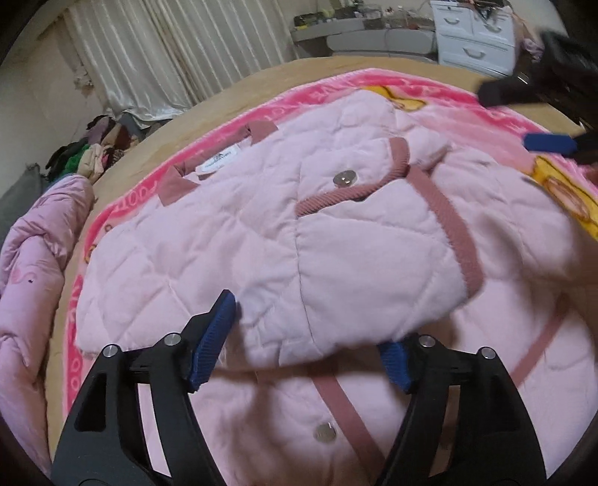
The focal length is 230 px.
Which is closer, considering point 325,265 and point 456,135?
point 325,265

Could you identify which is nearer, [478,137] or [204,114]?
[478,137]

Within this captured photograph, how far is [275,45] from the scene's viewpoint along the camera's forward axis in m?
1.936

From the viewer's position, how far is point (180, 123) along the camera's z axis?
3.168ft

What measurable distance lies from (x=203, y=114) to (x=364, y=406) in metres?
1.110

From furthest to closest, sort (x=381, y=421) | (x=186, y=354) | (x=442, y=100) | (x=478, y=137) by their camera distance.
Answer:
1. (x=442, y=100)
2. (x=478, y=137)
3. (x=381, y=421)
4. (x=186, y=354)

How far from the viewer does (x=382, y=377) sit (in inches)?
4.20

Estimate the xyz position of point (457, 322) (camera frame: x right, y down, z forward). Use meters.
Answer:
(0.097, 0.051, 0.109)

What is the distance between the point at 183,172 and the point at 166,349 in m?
0.405

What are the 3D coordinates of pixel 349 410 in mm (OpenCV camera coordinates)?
(28, 95, 99)

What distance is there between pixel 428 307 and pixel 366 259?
3.5cm

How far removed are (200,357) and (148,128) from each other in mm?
2612

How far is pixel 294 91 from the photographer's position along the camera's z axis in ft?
1.804

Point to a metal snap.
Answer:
(345, 178)

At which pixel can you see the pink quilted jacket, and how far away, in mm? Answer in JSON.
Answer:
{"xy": [284, 239], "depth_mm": 134}

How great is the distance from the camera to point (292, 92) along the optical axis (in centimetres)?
54.5

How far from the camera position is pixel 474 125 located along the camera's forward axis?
0.839 feet

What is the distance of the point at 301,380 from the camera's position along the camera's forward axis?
0.121m

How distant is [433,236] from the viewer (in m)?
0.091
